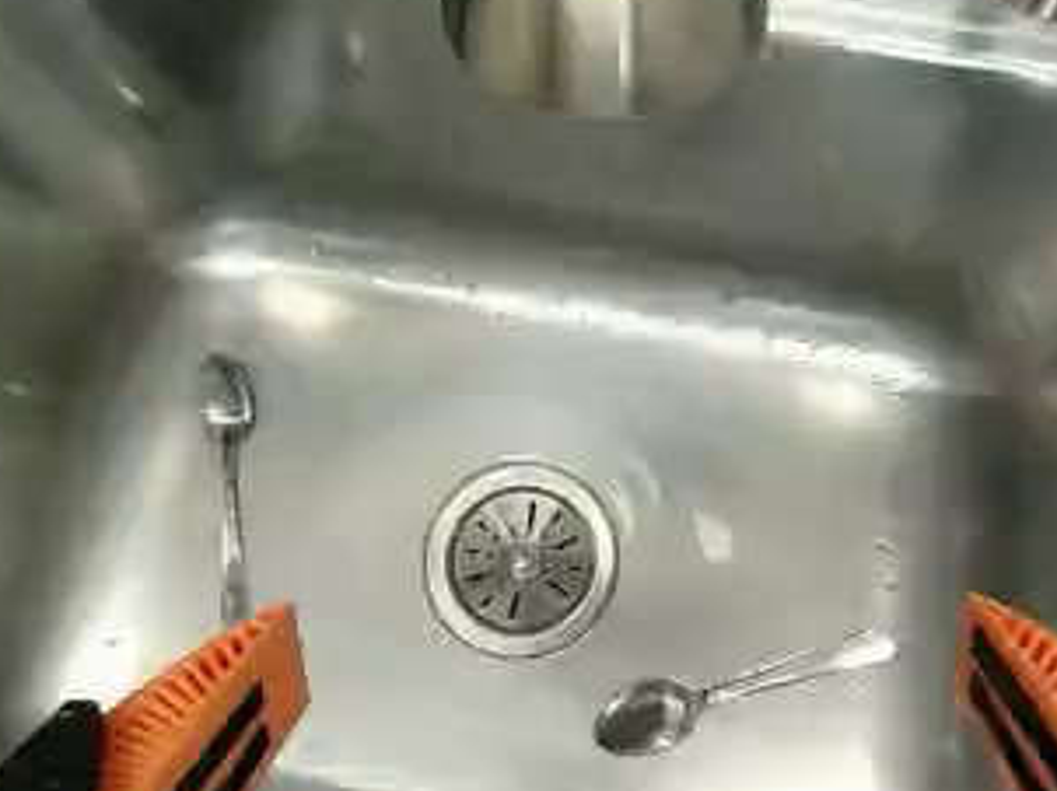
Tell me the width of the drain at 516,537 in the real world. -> about 11.1 cm
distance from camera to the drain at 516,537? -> about 49.5 cm
